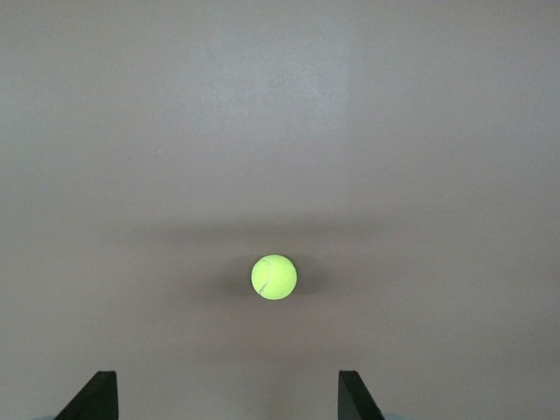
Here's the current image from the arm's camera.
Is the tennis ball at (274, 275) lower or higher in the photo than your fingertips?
Higher
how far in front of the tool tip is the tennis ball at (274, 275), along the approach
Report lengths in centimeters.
34.5 centimeters
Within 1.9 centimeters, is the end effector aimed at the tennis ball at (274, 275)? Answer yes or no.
No
